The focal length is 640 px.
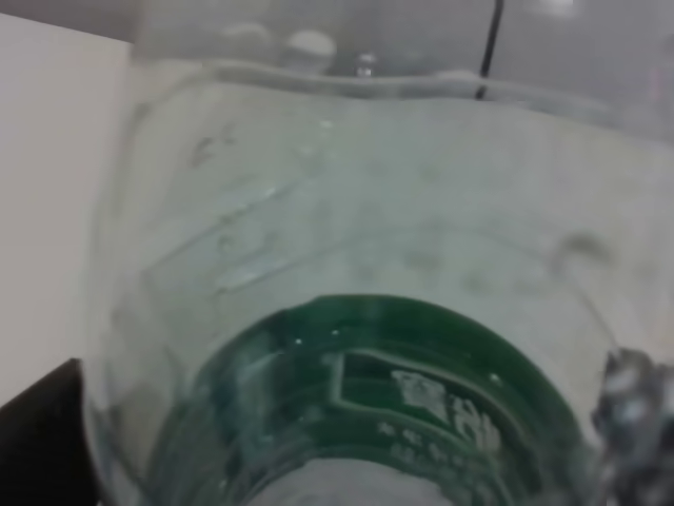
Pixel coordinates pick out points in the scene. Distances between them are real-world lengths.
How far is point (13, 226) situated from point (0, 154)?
0.132ft

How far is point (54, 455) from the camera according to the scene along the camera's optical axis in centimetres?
9.9

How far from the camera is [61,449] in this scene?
0.101m

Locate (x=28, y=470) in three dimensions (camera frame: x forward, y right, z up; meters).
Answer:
(0.092, -0.044, -0.031)

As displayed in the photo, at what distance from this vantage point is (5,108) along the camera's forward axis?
251 mm

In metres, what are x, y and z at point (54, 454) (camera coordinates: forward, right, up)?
(0.099, -0.043, -0.031)

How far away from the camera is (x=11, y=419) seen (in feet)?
0.308

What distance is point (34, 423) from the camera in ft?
0.307

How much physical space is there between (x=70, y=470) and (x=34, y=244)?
115 millimetres

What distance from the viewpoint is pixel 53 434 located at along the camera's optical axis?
0.098m

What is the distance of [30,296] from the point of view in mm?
185

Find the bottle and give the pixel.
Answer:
(370,315)

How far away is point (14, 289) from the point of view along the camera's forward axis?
0.609 ft
